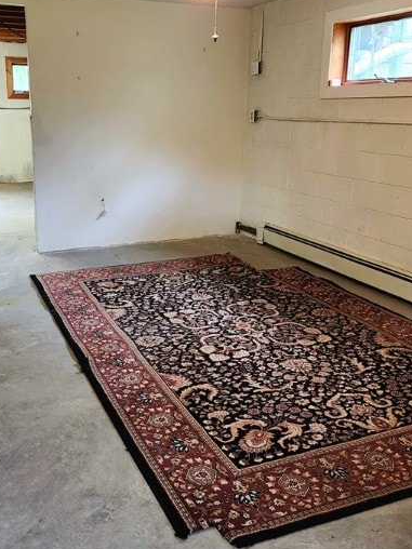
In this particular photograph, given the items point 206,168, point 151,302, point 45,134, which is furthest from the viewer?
point 206,168

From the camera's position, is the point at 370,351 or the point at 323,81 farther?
the point at 323,81

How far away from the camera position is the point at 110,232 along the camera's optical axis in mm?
5083

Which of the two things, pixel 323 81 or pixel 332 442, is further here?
pixel 323 81

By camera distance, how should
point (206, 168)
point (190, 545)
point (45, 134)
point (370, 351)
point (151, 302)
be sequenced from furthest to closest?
point (206, 168), point (45, 134), point (151, 302), point (370, 351), point (190, 545)

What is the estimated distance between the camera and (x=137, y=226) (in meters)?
5.20

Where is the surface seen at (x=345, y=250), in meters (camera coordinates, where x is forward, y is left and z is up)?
(4.34, -1.17, 0.21)

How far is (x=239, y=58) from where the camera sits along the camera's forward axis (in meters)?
5.15

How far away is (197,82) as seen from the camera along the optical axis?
504cm

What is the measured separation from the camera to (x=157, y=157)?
507cm

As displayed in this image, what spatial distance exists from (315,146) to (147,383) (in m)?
2.84

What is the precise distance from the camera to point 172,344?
10.1 feet

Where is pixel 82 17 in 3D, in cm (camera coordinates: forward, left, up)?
(437, 113, 235)

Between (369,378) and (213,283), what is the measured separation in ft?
5.28

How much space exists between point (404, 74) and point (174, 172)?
2390mm

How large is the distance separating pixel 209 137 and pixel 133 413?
3590mm

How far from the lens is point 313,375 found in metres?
2.78

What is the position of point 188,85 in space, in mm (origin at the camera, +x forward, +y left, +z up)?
(5006, 176, 1927)

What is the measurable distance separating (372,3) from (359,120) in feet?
2.81

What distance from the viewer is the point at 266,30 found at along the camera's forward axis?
4.88m

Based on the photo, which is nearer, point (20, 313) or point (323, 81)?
point (20, 313)

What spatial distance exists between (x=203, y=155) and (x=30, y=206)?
279 cm

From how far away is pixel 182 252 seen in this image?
16.3 ft
